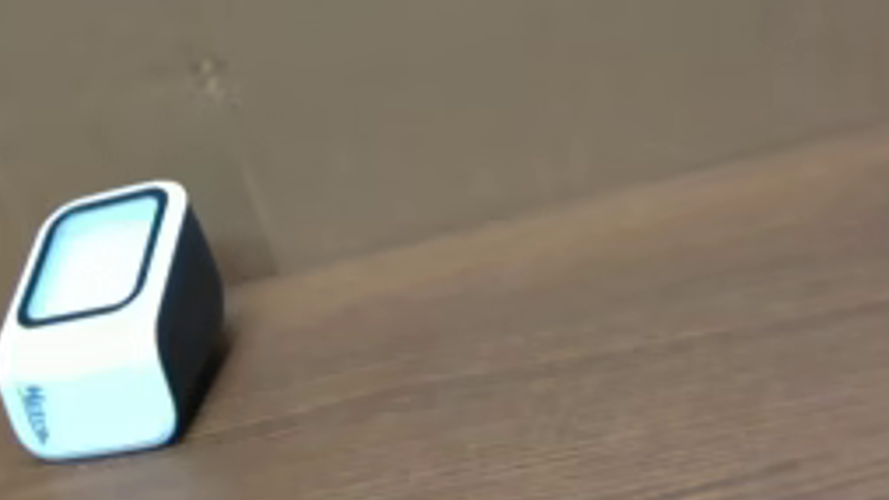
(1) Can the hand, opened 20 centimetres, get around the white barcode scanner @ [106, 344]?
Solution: yep
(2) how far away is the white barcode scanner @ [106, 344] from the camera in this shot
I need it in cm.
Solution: It's roughly 51.5 centimetres from the lens.
